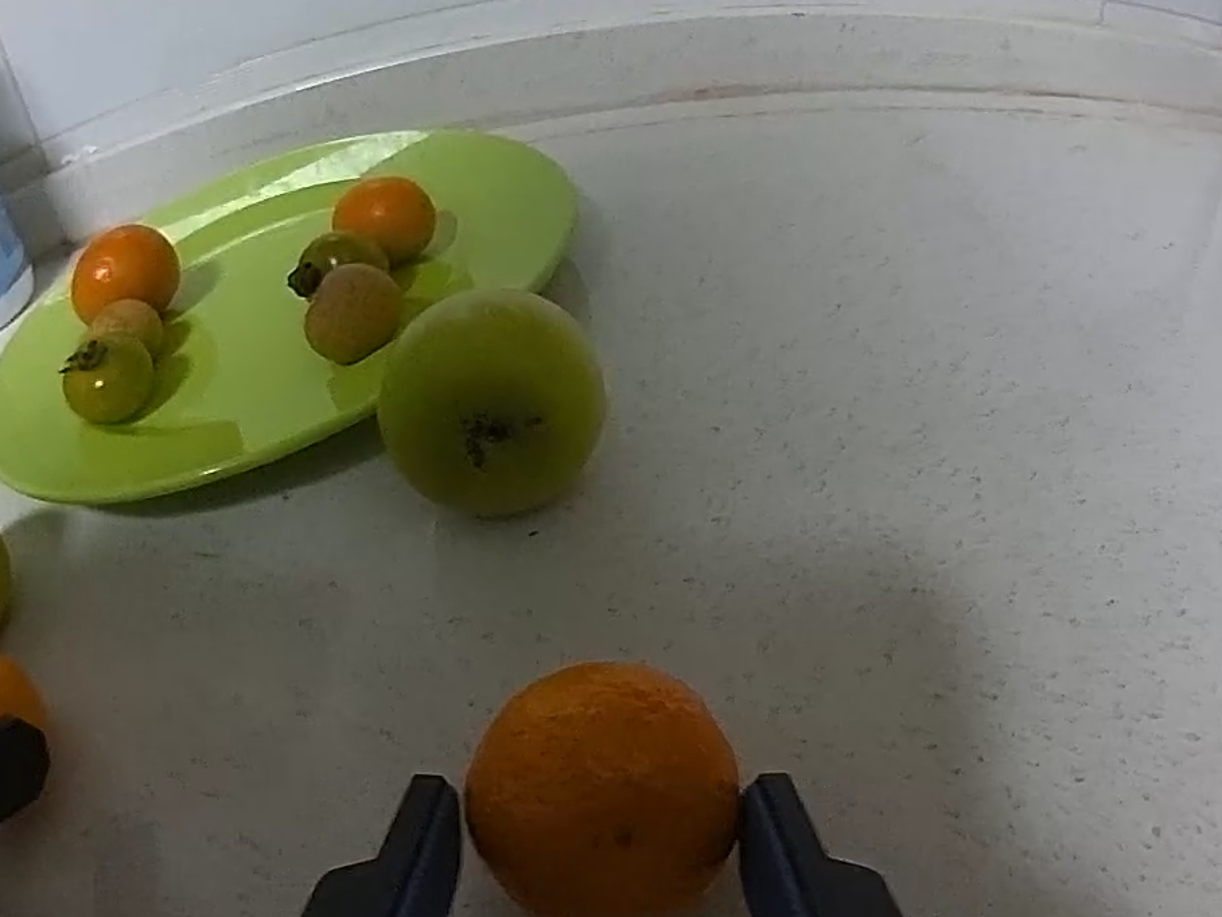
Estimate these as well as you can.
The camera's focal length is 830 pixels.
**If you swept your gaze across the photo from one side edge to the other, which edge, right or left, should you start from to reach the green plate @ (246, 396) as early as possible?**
left

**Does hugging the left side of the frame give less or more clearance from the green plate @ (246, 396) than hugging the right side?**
less

